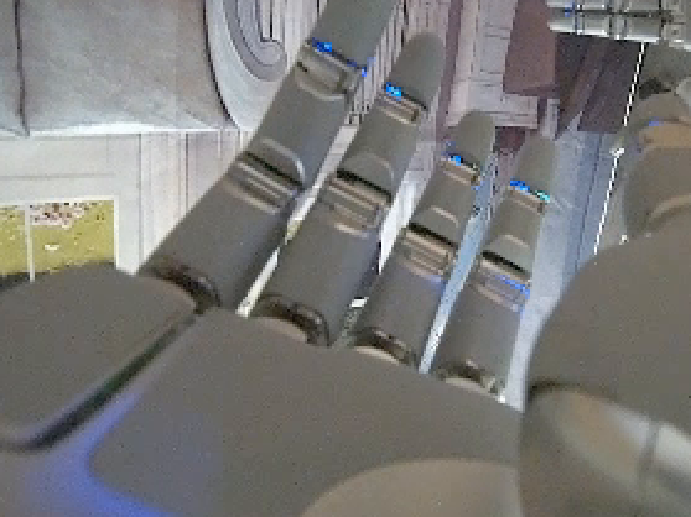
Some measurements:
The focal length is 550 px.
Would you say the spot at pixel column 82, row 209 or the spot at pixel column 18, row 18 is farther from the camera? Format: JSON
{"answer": "spot at pixel column 82, row 209"}

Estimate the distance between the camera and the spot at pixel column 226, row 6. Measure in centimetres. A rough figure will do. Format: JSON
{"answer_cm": 64}

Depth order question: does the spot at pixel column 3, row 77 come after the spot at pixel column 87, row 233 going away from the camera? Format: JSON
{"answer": false}

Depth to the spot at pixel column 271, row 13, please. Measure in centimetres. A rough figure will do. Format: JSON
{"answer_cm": 67}

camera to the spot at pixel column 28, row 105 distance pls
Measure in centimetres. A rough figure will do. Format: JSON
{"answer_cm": 58}

